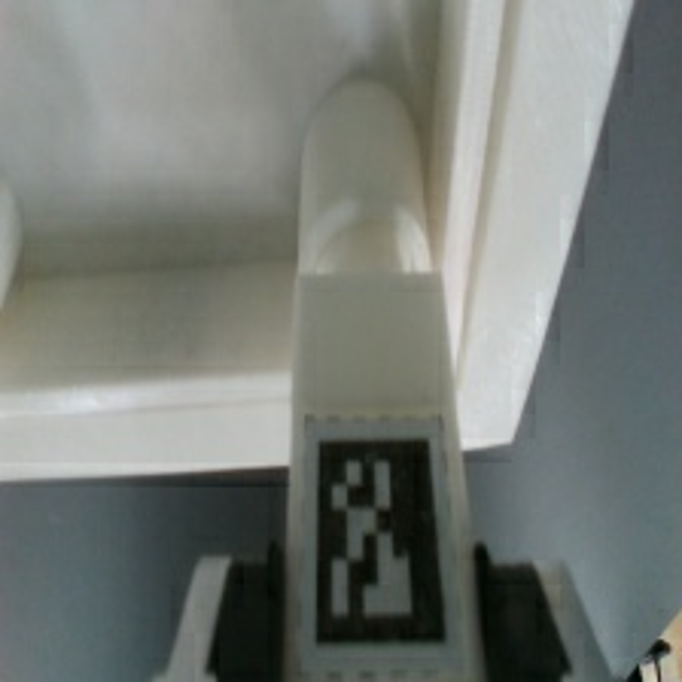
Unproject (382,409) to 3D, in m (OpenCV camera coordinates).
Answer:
(0.006, 0.007, 0.079)

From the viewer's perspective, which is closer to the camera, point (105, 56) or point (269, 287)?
point (105, 56)

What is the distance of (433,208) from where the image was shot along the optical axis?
12.6 centimetres

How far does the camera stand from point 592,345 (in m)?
0.181

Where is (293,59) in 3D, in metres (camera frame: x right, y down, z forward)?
(-0.013, -0.040, 0.123)

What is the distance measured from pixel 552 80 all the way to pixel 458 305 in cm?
3.9

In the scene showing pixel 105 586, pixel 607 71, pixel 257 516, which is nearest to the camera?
pixel 607 71

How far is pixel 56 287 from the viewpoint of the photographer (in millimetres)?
152

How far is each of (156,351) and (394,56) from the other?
0.271ft

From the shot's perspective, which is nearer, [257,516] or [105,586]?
[257,516]

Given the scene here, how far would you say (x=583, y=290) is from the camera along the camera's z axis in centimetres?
16.8

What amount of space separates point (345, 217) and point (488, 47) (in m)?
0.037

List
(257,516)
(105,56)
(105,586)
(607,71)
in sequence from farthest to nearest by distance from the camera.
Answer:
1. (105,586)
2. (257,516)
3. (105,56)
4. (607,71)

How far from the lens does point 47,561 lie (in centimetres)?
24.6

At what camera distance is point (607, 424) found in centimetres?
20.5

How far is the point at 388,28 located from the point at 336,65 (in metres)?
0.014

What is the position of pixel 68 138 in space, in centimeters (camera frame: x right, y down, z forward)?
(-7.6, -3.0, 13.2)

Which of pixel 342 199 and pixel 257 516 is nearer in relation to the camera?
pixel 342 199

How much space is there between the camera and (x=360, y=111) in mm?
121

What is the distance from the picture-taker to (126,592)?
0.870 ft

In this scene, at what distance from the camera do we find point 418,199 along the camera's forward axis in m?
0.119

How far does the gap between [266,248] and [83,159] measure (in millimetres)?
52

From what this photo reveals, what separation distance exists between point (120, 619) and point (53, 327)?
0.170 m
